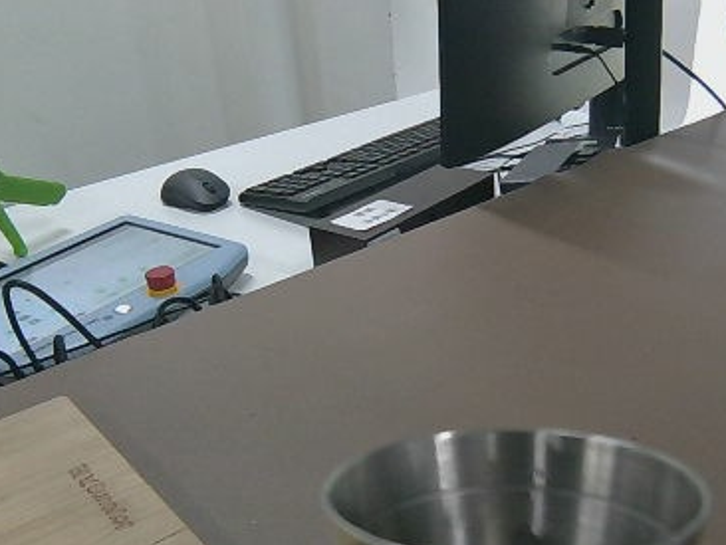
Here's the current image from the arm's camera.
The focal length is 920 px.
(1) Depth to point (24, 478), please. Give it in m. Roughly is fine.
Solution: It's about 0.51 m away.
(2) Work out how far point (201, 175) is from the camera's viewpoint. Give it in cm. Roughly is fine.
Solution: Somewhere near 131 cm.
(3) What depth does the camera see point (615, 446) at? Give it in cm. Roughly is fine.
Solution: Around 18 cm.
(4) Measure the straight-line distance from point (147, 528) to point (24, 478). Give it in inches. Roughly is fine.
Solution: My estimate is 4 in.
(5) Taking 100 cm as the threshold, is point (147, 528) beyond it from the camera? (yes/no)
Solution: No.
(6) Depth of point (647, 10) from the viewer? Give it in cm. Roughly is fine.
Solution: About 109 cm from the camera.
